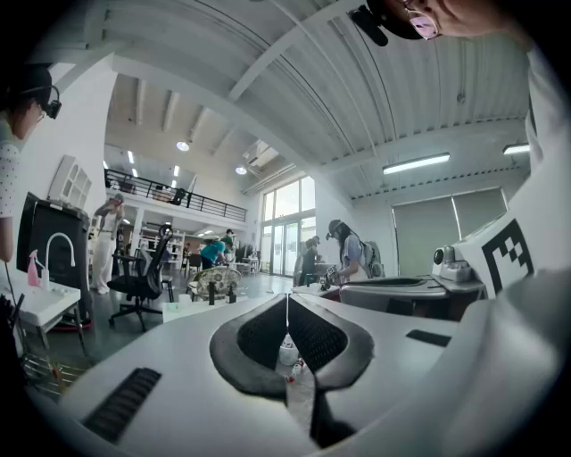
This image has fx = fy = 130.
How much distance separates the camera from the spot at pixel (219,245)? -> 298.7 centimetres
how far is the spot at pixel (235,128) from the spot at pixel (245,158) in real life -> 162.5 centimetres
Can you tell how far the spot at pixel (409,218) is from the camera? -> 288.6 centimetres
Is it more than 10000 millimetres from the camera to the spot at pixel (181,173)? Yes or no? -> No
